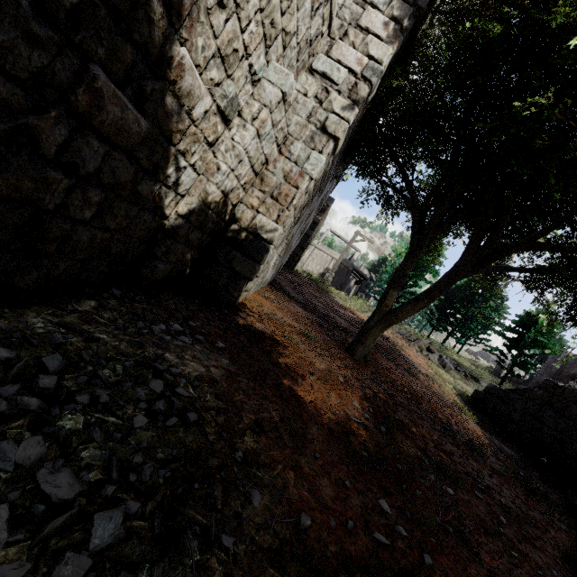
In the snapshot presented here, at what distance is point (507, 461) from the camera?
6.78 m

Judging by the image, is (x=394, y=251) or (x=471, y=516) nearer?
(x=471, y=516)

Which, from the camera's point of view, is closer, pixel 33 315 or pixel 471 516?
pixel 33 315

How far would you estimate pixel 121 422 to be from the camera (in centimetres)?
215

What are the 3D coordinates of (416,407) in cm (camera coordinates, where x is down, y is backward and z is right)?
(260, -632, 279)

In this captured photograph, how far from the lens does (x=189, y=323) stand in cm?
423

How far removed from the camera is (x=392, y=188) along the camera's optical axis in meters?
8.46

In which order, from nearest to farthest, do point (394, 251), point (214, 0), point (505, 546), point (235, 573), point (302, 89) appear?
point (235, 573), point (214, 0), point (505, 546), point (302, 89), point (394, 251)

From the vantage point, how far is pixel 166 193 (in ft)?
12.9

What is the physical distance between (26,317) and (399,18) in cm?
782

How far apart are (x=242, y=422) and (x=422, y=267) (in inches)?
1015

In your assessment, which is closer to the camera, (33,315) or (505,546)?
(33,315)

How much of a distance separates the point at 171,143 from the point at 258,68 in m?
1.97

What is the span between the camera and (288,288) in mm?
11516

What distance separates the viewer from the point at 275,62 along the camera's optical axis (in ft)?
14.7

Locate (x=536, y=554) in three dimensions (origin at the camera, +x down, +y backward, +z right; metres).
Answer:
(3.39, -3.67, 3.16)

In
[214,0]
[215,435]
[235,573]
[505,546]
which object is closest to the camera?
[235,573]

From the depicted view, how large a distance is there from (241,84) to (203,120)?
0.93m

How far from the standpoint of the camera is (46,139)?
2148mm

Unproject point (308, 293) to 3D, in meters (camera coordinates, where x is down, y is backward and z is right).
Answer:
(0.24, -13.86, 0.97)

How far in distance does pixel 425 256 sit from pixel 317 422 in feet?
89.1

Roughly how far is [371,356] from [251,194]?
5.77 m

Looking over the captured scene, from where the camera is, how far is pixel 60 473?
1638mm
